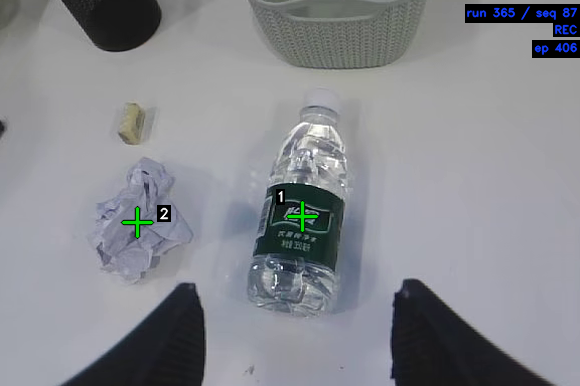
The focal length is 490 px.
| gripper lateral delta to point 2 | left by 113 mm |
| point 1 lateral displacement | right by 9 mm |
